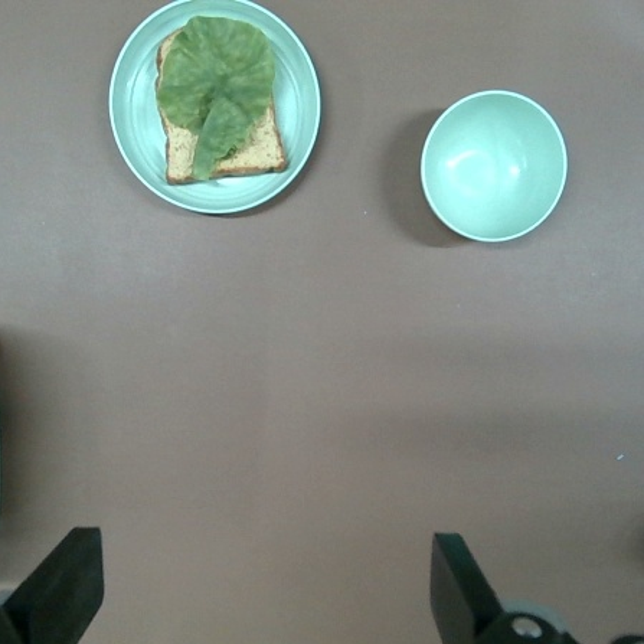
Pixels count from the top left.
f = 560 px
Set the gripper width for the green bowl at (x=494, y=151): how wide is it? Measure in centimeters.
13.2 centimeters
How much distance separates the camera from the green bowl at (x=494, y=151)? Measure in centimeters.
54.8 centimeters
